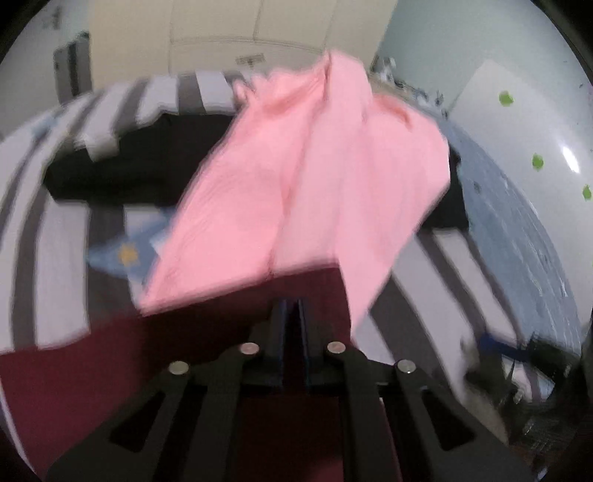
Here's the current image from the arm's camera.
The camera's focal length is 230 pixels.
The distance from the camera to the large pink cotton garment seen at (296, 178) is 0.14 m.
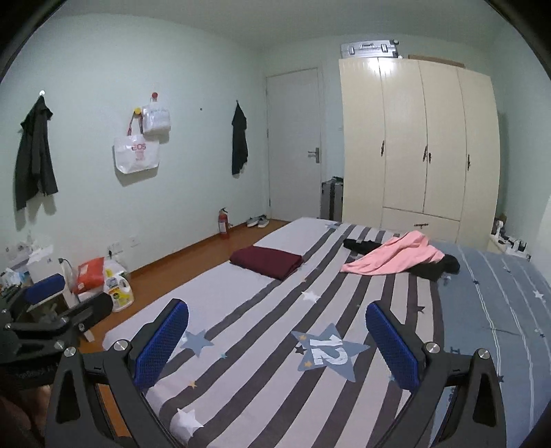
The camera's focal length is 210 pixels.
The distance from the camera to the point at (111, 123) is 1.17 m.
